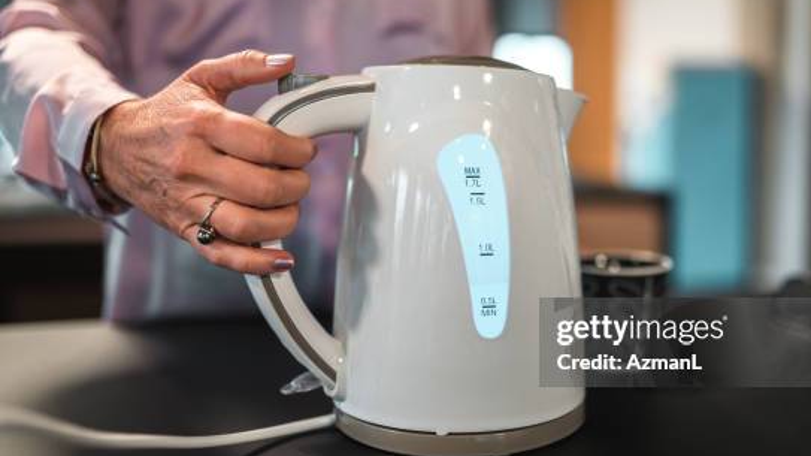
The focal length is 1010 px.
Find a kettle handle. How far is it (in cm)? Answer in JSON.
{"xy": [281, 287], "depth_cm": 59.6}
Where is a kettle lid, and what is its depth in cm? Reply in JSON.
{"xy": [465, 62], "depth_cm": 60.4}
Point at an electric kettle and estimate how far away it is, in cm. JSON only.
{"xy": [438, 254], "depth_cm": 58.9}
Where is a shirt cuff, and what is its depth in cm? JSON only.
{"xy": [78, 144], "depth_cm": 68.3}
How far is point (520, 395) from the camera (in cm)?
59.9
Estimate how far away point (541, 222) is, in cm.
60.8
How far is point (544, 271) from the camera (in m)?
0.609
